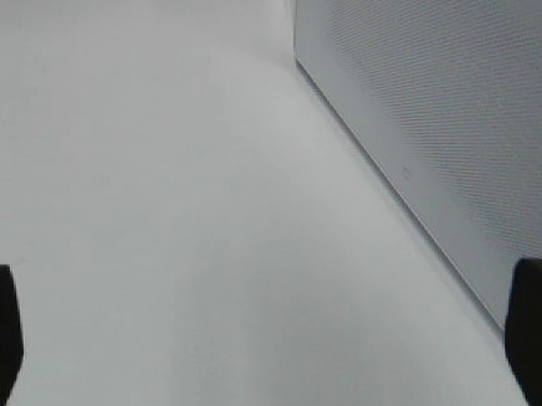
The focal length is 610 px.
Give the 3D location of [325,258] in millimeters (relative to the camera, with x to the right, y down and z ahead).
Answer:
(36, 37, 409)

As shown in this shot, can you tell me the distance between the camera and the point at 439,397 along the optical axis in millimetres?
354

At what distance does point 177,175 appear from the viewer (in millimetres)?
455

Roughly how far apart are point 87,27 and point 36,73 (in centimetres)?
7.2

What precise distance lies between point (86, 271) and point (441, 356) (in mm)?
227

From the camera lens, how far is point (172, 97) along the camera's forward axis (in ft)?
1.662

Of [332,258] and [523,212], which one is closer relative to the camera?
[523,212]

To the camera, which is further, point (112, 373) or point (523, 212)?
point (112, 373)

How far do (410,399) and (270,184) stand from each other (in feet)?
0.567

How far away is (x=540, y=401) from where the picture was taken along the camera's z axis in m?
0.114

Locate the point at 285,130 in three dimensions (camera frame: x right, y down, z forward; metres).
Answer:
(0.011, -0.057, 0.481)

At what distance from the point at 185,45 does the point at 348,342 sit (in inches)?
12.22

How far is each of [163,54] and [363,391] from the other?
0.337 m

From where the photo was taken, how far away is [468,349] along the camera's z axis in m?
0.370

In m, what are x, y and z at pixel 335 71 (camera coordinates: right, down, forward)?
(0.050, -0.102, 0.468)

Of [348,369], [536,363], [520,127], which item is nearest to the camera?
[536,363]

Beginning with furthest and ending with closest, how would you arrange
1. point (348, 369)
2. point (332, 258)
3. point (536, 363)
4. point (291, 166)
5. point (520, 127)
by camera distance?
point (291, 166) → point (332, 258) → point (348, 369) → point (520, 127) → point (536, 363)

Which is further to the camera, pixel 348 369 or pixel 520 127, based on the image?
pixel 348 369

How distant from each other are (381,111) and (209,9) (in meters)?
0.244

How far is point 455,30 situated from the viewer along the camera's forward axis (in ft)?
1.036

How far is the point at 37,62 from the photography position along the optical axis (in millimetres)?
539

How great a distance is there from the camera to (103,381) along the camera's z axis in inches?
14.27

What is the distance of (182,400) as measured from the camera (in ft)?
1.165
